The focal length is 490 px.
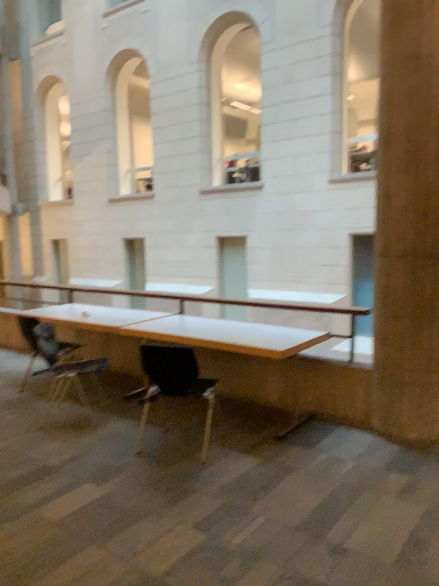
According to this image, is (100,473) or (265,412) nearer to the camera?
(100,473)

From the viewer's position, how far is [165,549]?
245 cm

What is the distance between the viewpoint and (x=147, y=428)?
13.1ft

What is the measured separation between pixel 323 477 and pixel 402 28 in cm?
305

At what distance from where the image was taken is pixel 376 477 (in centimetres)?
315

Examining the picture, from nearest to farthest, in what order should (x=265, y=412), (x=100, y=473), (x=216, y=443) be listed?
(x=100, y=473) < (x=216, y=443) < (x=265, y=412)

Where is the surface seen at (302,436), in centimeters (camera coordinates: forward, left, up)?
(383, -65, -111)

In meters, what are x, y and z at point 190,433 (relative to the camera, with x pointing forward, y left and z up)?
(3.90, 0.22, -1.11)

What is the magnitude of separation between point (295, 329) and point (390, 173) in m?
1.49

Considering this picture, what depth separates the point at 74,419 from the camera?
163 inches

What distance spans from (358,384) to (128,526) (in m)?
2.09

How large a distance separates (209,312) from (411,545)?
115 inches

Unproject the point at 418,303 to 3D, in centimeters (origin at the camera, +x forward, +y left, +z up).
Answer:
(346, -140, -7)

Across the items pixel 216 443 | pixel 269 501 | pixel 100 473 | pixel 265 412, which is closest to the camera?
pixel 269 501

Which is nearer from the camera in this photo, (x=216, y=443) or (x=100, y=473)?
(x=100, y=473)

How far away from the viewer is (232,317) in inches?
189

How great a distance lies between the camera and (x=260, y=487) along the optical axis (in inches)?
120

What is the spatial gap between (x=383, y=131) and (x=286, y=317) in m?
2.03

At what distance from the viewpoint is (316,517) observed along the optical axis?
2710 mm

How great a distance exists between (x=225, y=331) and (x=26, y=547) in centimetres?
217

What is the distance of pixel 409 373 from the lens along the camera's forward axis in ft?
11.7

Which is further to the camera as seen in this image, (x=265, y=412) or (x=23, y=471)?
(x=265, y=412)

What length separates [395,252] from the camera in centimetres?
351
